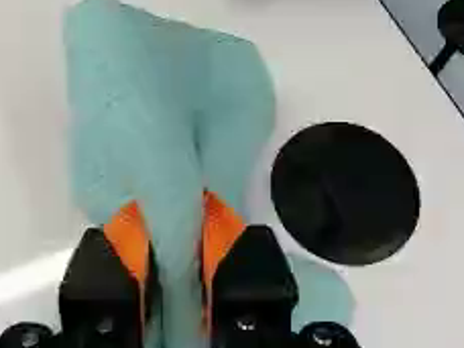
How far from the camera would you say the round black inset near (344, 190) is? Report lengths in mm. Use a full sentence. Answer: The round black inset near (344, 190) appears at a camera distance of 295 millimeters.
narrower than 140 millimeters, the round black inset near (344, 190)? Answer: Yes.
